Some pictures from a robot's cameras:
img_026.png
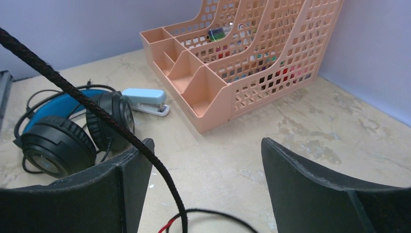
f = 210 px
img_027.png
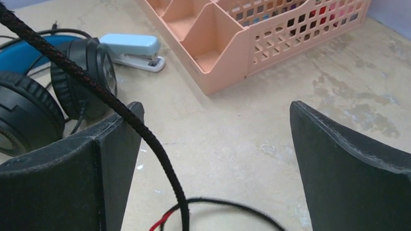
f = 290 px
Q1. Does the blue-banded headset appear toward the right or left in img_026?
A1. left

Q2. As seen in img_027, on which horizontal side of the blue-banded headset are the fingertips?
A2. right

